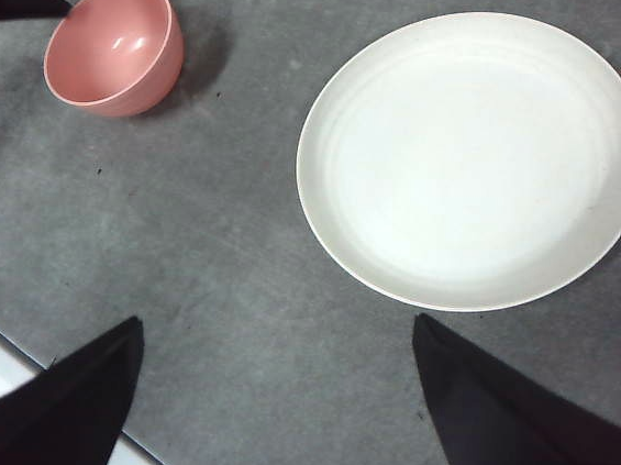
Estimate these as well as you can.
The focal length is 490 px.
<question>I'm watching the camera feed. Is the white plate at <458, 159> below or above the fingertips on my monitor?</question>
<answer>Above.</answer>
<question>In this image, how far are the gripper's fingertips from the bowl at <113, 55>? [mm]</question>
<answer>About 398 millimetres.</answer>
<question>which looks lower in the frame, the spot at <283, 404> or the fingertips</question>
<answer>The spot at <283, 404>.</answer>
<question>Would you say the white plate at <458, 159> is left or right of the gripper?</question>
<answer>Right.</answer>
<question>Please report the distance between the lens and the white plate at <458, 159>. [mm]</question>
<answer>About 326 millimetres.</answer>
